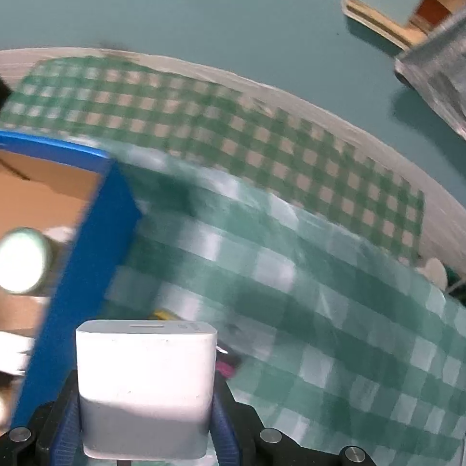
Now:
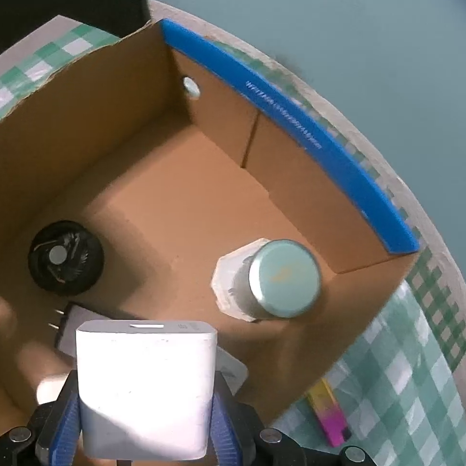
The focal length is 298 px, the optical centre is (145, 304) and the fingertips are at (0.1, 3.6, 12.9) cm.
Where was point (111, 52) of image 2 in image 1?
out of view
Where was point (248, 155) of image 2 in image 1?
[20, 171]
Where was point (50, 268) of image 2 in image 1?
out of view
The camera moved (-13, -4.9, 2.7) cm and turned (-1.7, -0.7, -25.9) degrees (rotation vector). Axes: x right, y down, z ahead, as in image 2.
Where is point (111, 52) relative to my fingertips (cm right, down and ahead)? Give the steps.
Match in image 1: out of view, so can't triangulate
Depth ≈ 14.4 cm
Right of the camera ≈ -2.3 cm
Down from the camera ≈ -16.7 cm
Offset = (right, down, depth) - fingertips = (-2.3, -16.7, 14.4) - (0.1, 3.6, 12.9) = (-2.4, -20.3, 1.5) cm
Between the fingers? no
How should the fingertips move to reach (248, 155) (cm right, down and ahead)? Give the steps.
Match in image 1: (20, 171)
Lens distortion: too large to triangulate
Depth ≈ 20.7 cm
Right of the camera ≈ 8.3 cm
Down from the camera ≈ -11.9 cm
Offset = (right, down, depth) - fingertips = (8.3, -11.9, 20.7) - (0.1, 3.6, 12.9) = (8.2, -15.5, 7.8) cm
Between the fingers? no
